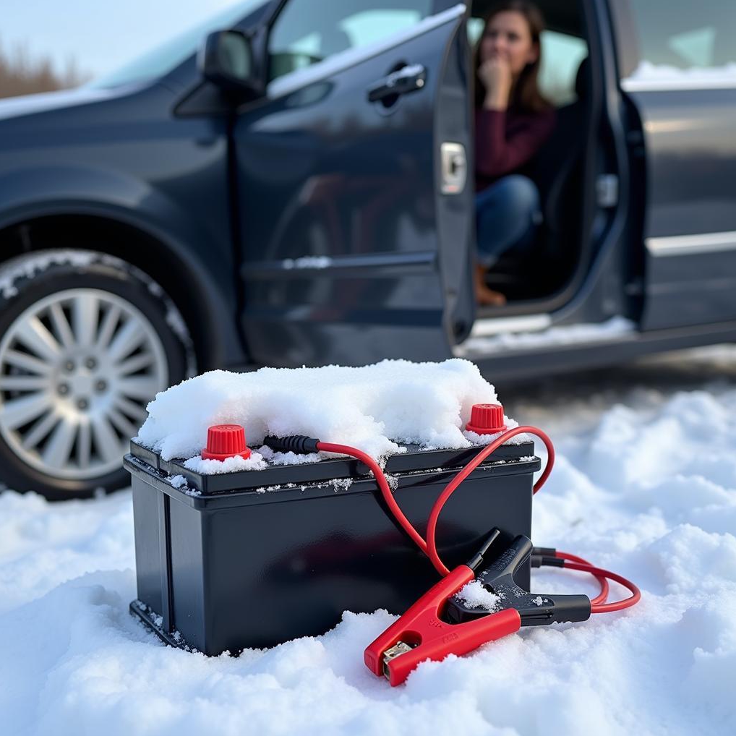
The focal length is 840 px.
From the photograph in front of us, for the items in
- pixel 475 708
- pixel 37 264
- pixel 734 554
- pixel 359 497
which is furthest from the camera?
pixel 37 264

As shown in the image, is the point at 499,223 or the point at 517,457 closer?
the point at 517,457

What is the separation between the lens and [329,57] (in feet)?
8.63

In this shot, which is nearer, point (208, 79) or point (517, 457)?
point (517, 457)

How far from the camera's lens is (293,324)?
255cm

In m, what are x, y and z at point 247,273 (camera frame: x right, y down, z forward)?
(-0.38, -0.30, 2.62)

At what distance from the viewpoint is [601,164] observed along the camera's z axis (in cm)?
286

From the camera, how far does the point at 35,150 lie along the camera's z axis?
2.30 metres

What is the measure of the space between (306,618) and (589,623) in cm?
48

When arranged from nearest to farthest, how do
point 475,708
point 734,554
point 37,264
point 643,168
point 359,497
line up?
point 475,708 < point 359,497 < point 734,554 < point 37,264 < point 643,168

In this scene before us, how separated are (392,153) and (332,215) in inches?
10.4

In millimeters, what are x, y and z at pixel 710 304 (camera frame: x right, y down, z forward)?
(1219, -228, 2988)

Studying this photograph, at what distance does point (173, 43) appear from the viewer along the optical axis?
9.71 ft

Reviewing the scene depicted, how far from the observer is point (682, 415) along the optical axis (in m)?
2.98

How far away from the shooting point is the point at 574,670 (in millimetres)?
1225

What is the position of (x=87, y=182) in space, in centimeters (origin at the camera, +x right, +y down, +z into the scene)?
(-78, -52, 235)

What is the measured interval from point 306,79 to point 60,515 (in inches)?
58.1

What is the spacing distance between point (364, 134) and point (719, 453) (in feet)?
4.61

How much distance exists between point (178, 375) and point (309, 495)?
1349mm

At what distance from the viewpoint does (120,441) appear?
2.46 meters

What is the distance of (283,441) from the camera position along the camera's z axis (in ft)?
4.29

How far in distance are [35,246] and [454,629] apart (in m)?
1.75
